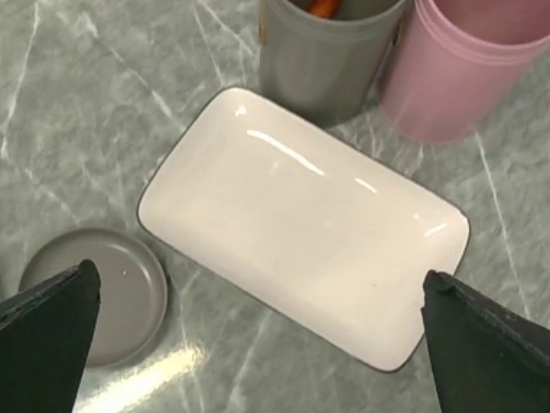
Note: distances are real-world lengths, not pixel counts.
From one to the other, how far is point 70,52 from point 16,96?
2.50 inches

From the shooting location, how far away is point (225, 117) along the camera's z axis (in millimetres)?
494

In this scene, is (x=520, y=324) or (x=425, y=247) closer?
(x=520, y=324)

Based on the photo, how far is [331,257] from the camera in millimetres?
475

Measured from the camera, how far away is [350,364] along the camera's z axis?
459 millimetres

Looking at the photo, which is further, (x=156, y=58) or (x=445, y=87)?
(x=156, y=58)

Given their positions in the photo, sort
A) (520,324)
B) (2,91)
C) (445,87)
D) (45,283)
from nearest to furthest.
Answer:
1. (520,324)
2. (45,283)
3. (445,87)
4. (2,91)

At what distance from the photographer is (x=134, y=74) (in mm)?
530

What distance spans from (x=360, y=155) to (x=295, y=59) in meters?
0.10

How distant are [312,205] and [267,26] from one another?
0.500 feet

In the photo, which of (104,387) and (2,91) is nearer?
(104,387)

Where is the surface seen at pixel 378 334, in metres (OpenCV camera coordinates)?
(0.083, 0.102, 0.448)

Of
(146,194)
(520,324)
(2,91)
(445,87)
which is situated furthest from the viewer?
(2,91)

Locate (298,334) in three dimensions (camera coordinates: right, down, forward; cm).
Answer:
(1.9, 10.5, 46.4)

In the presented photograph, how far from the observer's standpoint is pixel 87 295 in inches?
5.59

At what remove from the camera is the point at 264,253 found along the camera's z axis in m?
0.47

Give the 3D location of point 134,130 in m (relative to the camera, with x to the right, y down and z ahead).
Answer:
(-0.126, -0.068, 0.512)

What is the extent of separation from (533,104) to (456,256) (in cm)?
19.0

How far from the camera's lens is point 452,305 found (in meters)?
0.12

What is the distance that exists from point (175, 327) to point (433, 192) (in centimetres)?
25.5

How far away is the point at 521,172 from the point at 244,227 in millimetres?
263

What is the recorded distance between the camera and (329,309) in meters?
0.46

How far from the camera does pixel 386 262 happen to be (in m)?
0.47
